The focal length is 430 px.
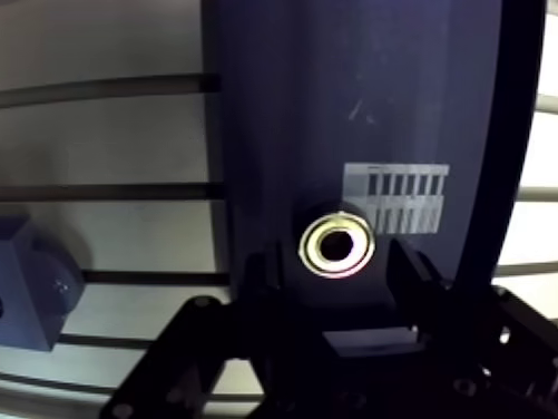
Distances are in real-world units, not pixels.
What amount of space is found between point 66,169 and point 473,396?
0.186 meters

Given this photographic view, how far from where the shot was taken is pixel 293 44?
0.160 meters

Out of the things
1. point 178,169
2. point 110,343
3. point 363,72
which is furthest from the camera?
point 110,343

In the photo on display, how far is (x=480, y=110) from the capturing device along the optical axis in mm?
174

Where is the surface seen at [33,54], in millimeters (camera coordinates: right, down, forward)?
(-107, -69, 157)

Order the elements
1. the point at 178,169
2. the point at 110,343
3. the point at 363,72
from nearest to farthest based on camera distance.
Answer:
1. the point at 363,72
2. the point at 178,169
3. the point at 110,343

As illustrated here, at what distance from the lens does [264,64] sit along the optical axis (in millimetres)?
163

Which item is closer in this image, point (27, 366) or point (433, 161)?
point (433, 161)

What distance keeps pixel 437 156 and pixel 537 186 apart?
0.073 metres

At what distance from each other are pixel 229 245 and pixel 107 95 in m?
0.090

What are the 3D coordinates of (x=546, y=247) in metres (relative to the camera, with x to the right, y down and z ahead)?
(0.161, 0.022, 0.219)

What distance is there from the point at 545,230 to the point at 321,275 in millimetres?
136

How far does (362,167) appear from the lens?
18.5 centimetres

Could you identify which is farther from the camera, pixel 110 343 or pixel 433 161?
pixel 110 343

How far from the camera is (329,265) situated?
0.194 metres

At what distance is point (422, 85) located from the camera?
168 mm

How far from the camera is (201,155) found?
0.606 ft

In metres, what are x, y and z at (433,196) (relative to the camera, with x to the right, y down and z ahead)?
(0.073, -0.006, 0.193)

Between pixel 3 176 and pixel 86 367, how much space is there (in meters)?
0.137

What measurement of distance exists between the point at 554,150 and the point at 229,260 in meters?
0.179

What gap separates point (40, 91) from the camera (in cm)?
17.0

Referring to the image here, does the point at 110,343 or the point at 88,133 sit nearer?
the point at 88,133

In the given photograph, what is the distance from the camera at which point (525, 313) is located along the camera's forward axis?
0.117 metres
